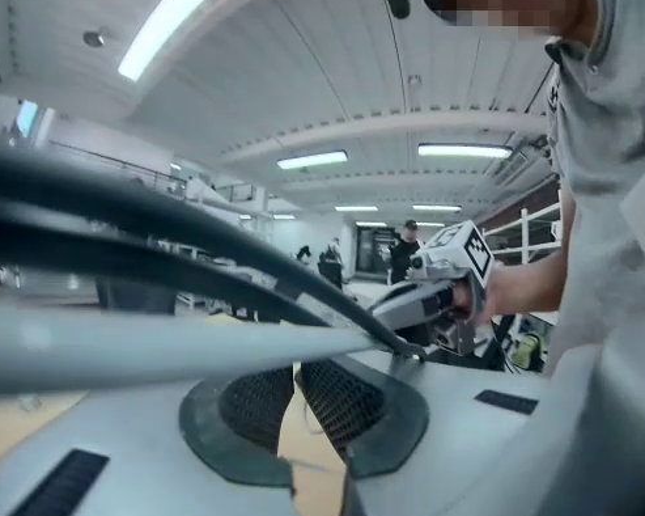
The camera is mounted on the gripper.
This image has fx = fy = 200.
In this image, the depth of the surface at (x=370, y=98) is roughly 180 cm.
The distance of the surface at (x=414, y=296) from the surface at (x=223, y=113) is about 299 cm.
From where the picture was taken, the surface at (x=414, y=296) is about 20 cm away.
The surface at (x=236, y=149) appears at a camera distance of 302 cm.
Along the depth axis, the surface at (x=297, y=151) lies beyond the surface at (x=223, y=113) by 87 cm.
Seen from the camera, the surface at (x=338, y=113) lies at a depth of 210 cm.
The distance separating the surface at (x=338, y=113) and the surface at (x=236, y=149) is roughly 200 cm.
